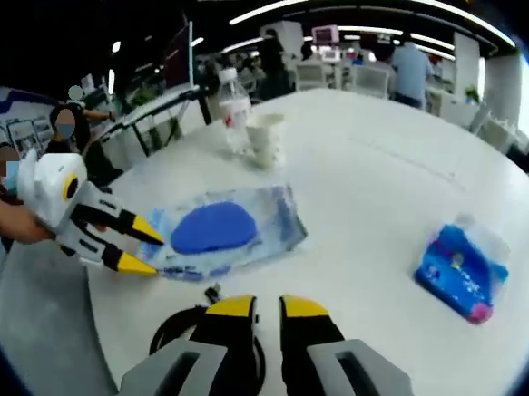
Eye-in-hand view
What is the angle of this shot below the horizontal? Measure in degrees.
approximately 40 deg

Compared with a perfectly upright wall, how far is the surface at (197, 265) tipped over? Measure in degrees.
approximately 87 deg

